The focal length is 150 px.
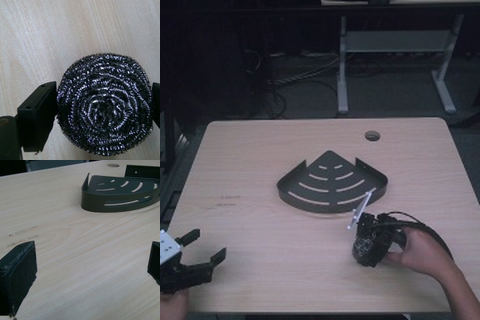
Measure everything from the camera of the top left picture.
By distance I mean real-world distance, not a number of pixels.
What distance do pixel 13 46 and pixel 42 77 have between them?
3.5 centimetres

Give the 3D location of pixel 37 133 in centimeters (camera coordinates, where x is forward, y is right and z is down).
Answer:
(6.9, -2.0, 2.5)

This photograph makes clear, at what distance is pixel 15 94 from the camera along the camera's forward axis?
4.75 inches

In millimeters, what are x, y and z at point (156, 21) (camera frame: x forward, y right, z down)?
(105, 57, -44)

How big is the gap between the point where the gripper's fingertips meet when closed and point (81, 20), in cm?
5.4

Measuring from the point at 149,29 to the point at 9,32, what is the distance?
110mm

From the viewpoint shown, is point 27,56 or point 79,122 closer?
point 79,122

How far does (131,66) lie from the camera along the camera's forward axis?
0.235 feet

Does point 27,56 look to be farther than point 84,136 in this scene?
Yes

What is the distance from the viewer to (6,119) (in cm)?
6.9

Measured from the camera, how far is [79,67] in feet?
0.257

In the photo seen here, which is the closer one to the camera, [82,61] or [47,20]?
[82,61]

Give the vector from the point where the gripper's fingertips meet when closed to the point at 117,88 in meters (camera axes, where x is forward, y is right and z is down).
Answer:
(-0.045, 0.002, -0.003)

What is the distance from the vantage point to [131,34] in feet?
0.353

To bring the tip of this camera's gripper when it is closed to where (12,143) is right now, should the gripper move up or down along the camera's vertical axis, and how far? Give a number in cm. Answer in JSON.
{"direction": "down", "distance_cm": 1.7}

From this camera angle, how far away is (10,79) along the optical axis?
121mm

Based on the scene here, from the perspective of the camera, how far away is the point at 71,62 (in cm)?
11.4

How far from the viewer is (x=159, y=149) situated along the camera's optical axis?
10.8 cm

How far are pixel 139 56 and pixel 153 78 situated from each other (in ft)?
0.067

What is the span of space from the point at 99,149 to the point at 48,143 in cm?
5.1

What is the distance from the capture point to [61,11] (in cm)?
11.4

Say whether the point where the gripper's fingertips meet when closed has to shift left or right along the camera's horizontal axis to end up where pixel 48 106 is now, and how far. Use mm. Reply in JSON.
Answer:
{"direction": "left", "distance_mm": 33}

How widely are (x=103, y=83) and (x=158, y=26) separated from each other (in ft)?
0.239

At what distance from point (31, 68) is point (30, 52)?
13 millimetres

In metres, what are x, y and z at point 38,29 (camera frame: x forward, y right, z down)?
(0.116, -0.033, -0.040)
